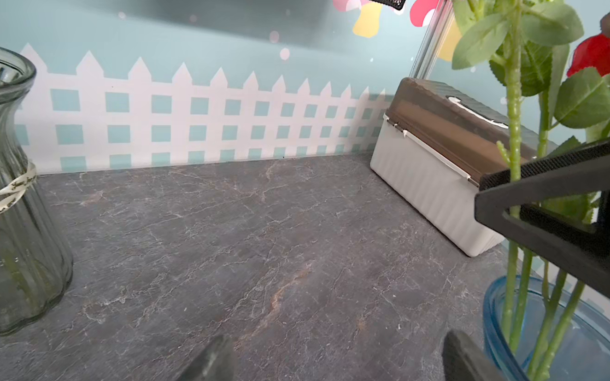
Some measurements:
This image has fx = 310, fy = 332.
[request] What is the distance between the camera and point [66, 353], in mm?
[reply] 307 mm.
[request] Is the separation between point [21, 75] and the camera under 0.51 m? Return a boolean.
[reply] true
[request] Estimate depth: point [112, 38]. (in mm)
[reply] Close to 459 mm.
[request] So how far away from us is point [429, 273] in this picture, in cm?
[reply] It's about 50.3 cm away.
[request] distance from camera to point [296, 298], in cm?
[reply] The depth is 40.5 cm.
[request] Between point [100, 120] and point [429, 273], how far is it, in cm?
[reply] 57.1 cm
